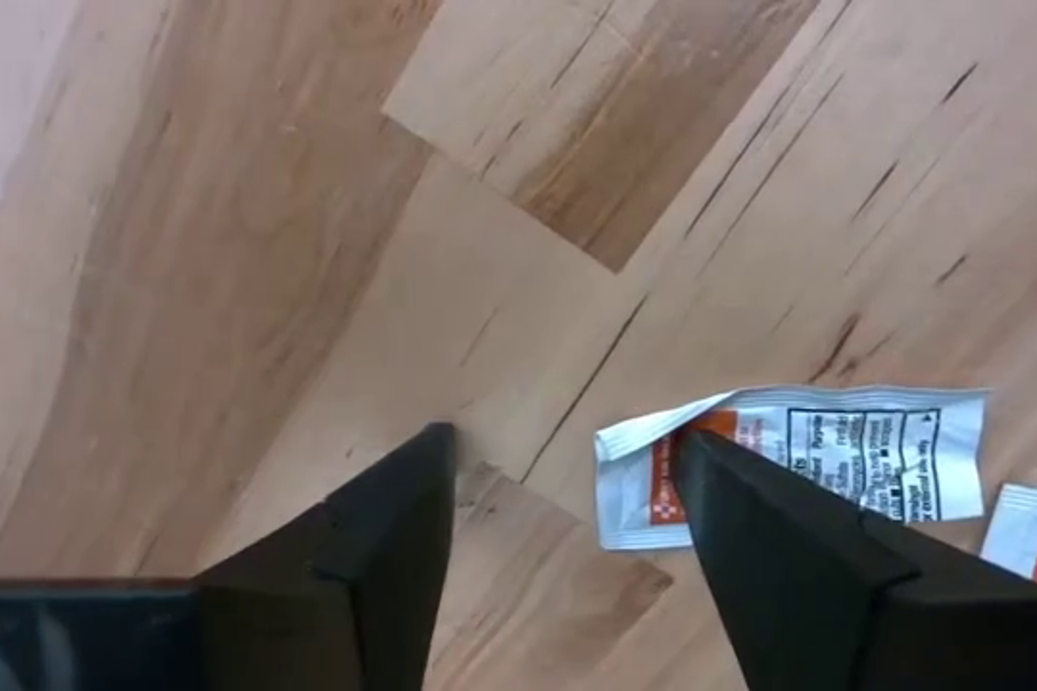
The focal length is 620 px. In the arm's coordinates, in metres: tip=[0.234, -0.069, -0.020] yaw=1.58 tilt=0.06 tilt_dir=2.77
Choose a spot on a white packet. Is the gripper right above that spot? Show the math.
White packet: pixel (882, 440)
Going straight down, the gripper lands at: (570, 459)
Offset right in the picture ≈ 0.044 m
Offset up in the picture ≈ 0.011 m
Picture right, in the arm's axes = (cos(yaw), sin(yaw)) = (cos(1.58), sin(1.58)) = (-0.009, 1.000)
Picture up, in the arm's axes = (-sin(yaw), cos(yaw)) = (-1.000, -0.009)
Move = offset right × picture right + offset up × picture up = 0.044 × (-0.009, 1.000) + 0.011 × (-1.000, -0.009) = (-0.011, 0.044) m
Goal = tip + move = (0.234, -0.069) + (-0.011, 0.044) = (0.223, -0.025) m
Distance to move = √((-0.011)² + 0.044²) = 0.045 m
Lined up (within 0.02 m)? 0.045 ≥ 0.02, so no
